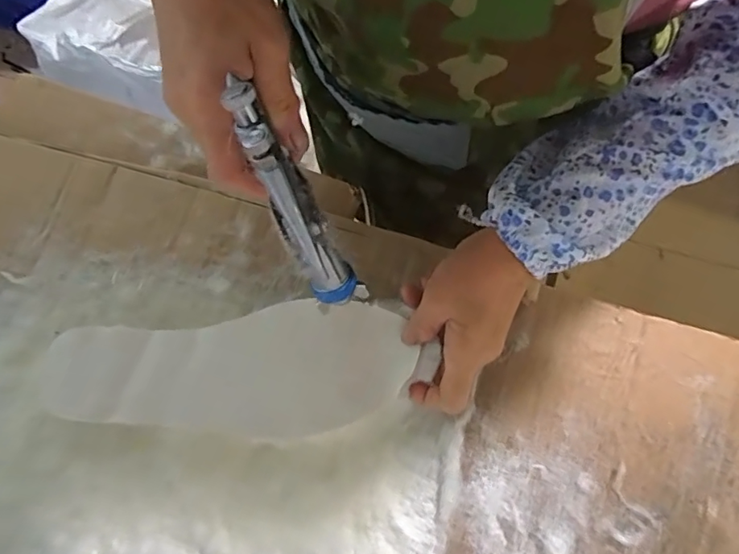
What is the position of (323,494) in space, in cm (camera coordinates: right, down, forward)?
(-3.2, 15.1, 35.6)

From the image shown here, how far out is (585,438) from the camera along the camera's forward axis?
0.39m

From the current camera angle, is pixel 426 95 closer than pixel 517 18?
No

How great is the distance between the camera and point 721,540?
14.45 inches

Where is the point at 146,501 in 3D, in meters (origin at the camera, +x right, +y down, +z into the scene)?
(-0.157, 0.158, 0.360)

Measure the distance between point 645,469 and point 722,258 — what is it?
0.95 m

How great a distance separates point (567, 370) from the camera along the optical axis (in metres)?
0.40

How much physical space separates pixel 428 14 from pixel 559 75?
66 mm

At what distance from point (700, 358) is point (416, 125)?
0.28 metres

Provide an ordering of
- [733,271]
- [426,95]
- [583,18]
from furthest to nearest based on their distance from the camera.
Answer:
[733,271] > [426,95] > [583,18]

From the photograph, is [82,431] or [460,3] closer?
[460,3]

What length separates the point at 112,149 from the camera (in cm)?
46.1

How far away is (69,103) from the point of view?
1.621 ft

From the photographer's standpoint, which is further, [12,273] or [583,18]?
[12,273]

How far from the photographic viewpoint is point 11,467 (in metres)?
0.38

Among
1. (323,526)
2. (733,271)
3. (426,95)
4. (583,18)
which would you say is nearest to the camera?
(583,18)

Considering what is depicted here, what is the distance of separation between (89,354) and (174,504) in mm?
123

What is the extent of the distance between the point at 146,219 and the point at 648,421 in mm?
425

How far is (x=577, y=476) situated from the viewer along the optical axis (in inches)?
15.03

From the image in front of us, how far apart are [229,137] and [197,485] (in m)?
0.25

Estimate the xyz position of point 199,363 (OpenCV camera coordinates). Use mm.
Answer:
(-122, 62, 367)

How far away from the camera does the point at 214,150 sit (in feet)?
0.83

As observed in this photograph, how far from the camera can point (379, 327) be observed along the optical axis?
0.38 metres
